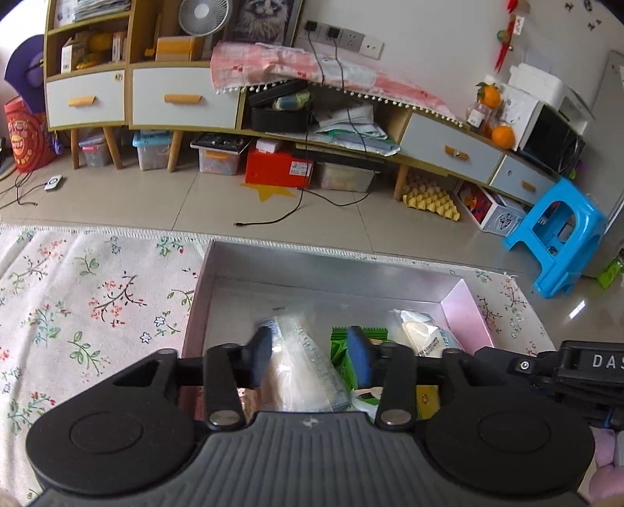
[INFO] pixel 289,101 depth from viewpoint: 756 mm
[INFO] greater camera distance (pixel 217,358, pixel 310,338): pixel 310,338
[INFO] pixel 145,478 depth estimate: 36 mm
